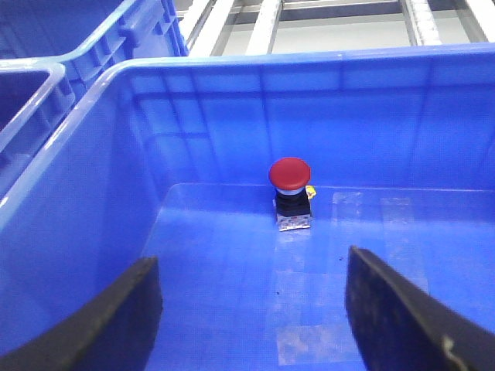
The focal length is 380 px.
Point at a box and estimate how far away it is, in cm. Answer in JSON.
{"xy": [153, 169], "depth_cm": 41.1}
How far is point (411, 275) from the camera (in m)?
0.336
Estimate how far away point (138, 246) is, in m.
0.385
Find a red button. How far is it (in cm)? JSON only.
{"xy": [289, 173], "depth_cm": 33.9}
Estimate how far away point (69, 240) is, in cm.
28.2
